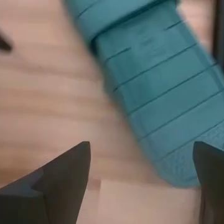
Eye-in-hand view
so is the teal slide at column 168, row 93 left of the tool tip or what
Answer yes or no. no
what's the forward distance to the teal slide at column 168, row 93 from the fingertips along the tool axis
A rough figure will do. about 9 cm
